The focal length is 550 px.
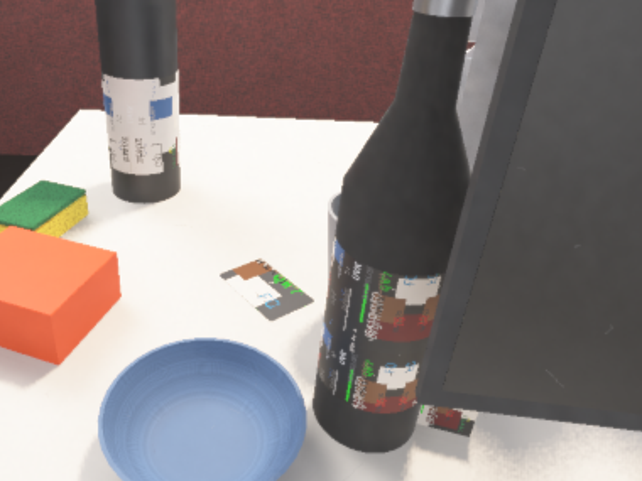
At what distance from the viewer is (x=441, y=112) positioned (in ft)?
0.947

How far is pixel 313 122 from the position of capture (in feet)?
3.115

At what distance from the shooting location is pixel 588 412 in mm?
271

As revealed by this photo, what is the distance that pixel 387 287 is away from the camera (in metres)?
0.320

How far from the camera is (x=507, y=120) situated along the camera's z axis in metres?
0.197

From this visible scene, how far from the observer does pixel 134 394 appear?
1.245ft

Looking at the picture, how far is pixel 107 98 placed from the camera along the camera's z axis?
589mm

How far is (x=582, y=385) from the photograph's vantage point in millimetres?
261

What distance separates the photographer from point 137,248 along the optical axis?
0.565 metres

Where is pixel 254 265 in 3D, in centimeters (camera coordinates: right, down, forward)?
(-7.2, 2.6, 56.3)
